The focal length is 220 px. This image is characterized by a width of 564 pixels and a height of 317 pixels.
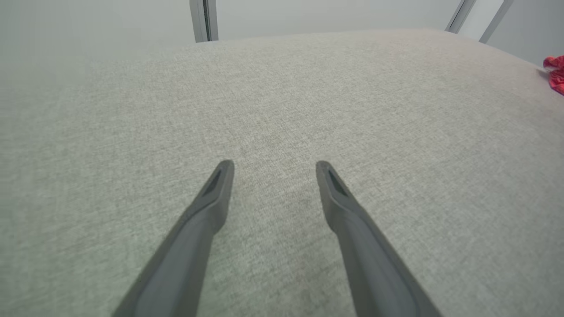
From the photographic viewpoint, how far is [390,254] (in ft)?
0.196

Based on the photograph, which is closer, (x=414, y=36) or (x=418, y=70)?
(x=418, y=70)

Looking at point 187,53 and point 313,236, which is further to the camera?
point 187,53

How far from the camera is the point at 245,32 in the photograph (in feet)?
1.940

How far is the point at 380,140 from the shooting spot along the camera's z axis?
15.5cm

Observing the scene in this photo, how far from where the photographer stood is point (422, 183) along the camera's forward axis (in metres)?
0.134

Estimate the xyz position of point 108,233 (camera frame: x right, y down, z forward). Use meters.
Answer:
(-0.080, 0.038, 0.096)

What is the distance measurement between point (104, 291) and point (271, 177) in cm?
8.8

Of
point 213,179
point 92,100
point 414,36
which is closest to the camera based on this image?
point 213,179

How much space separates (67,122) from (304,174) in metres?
0.168

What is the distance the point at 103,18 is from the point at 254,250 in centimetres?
58.4

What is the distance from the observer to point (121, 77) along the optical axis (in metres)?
0.188

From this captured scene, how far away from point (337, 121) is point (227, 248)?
11.6 centimetres

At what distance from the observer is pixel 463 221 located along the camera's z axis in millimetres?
121

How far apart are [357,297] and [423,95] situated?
207mm

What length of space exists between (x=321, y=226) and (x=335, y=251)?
0.51 inches

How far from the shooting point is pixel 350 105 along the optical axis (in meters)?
0.181

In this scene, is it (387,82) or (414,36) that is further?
(414,36)

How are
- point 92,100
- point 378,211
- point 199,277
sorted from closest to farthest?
1. point 199,277
2. point 378,211
3. point 92,100

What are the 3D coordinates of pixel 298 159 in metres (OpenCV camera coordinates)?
(0.011, 0.005, 0.135)

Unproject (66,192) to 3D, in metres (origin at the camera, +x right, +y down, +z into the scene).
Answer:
(-0.113, 0.021, 0.108)

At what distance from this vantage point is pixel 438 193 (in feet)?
0.428

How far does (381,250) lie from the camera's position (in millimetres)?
61
